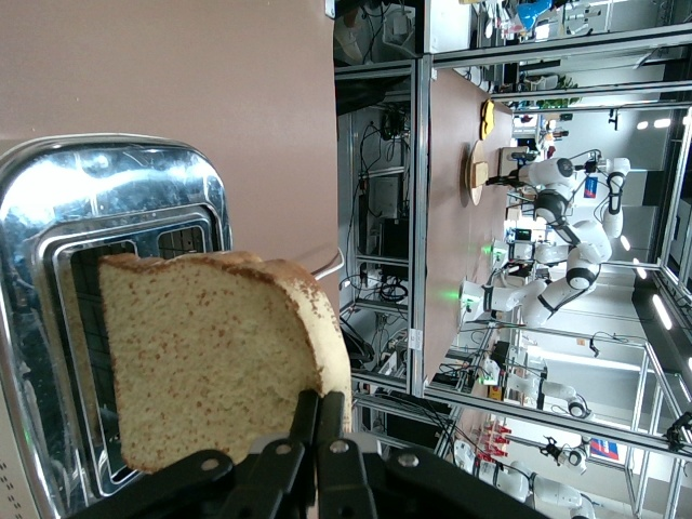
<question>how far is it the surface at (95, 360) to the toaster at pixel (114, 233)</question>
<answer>6.9 cm</answer>
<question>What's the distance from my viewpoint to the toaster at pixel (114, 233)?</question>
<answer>Approximately 22.4 cm.</answer>
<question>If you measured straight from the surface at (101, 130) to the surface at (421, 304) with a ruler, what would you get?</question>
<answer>Roughly 123.6 cm.</answer>
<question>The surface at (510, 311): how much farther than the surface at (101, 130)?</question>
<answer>The surface at (510, 311) is 173.3 cm farther back.</answer>
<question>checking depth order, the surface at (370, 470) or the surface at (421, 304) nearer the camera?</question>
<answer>The closer one is the surface at (370, 470).</answer>
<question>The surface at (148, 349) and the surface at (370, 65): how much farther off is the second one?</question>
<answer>My estimate is 122.7 cm.</answer>
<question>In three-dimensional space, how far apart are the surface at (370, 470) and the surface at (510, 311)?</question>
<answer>They're about 218.3 cm apart.</answer>
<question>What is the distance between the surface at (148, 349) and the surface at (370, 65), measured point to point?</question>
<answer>~142.6 cm</answer>
